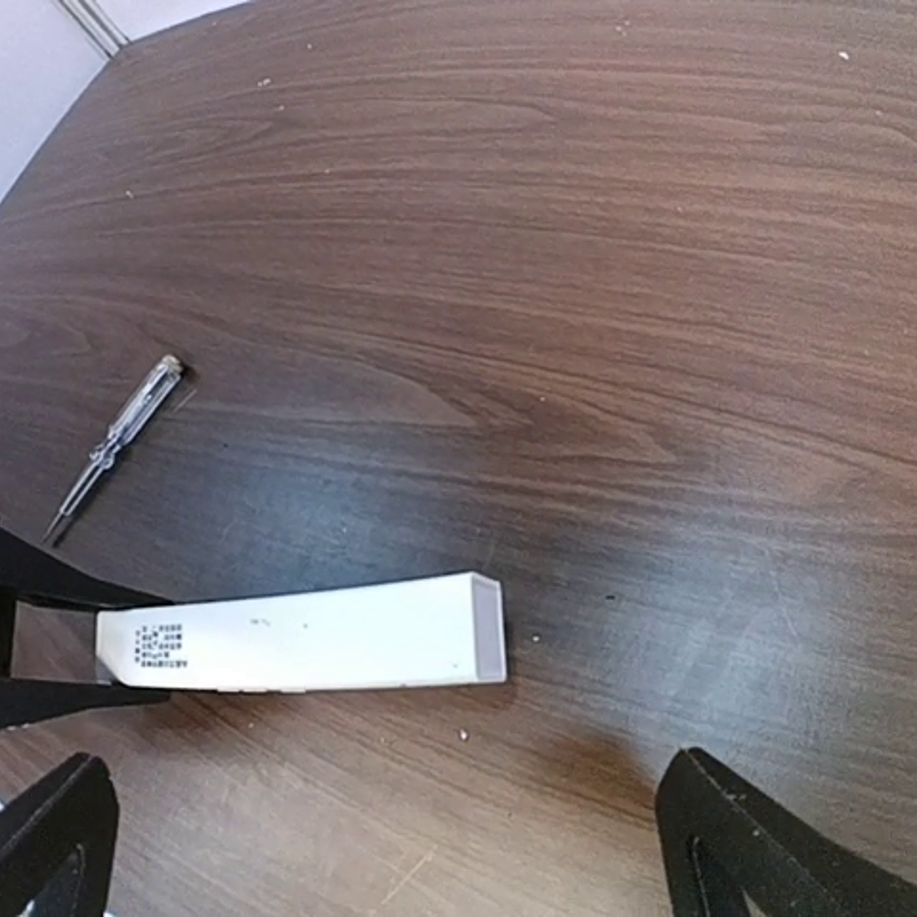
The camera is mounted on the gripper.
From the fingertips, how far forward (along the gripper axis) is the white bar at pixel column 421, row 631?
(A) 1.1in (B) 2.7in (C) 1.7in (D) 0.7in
B
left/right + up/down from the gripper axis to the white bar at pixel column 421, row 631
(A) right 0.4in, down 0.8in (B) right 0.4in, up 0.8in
A
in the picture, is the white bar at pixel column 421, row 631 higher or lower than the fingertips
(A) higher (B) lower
A
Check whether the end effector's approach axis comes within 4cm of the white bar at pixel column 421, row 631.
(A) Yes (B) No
A
